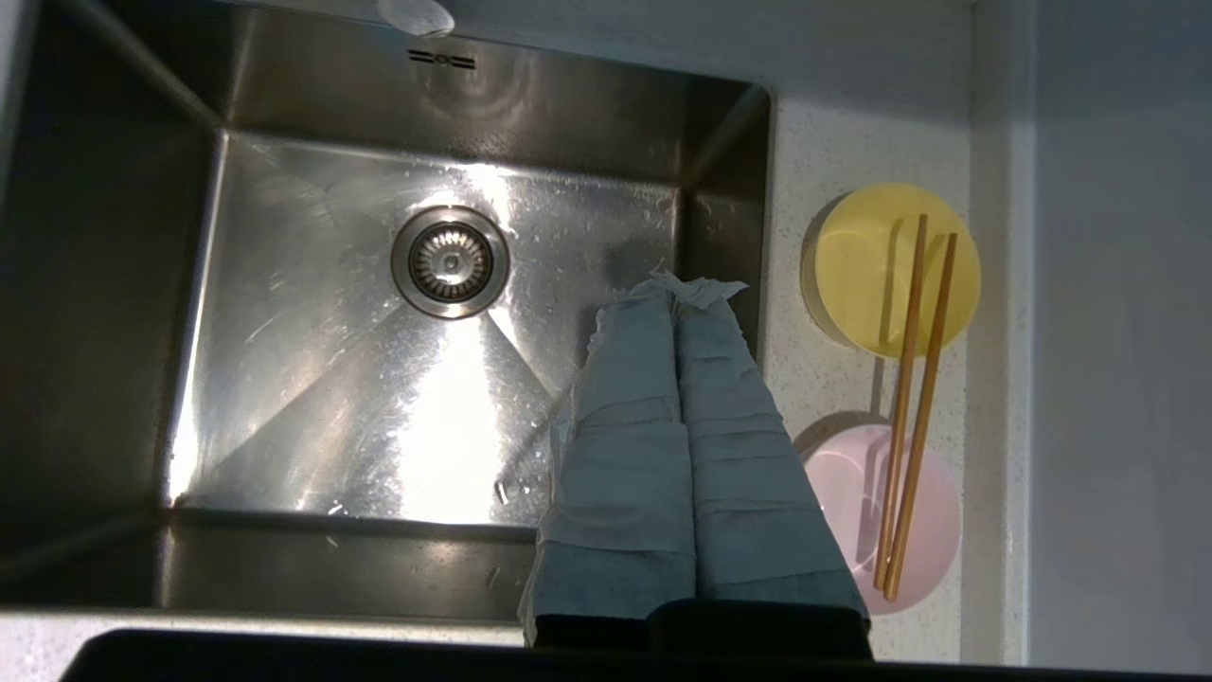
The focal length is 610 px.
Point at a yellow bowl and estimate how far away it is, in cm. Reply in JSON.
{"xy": [856, 266], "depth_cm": 43.6}
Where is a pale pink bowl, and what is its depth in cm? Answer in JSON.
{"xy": [847, 462], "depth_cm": 42.3}
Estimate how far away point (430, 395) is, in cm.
61.5
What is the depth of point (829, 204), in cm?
44.6
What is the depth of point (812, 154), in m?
0.45
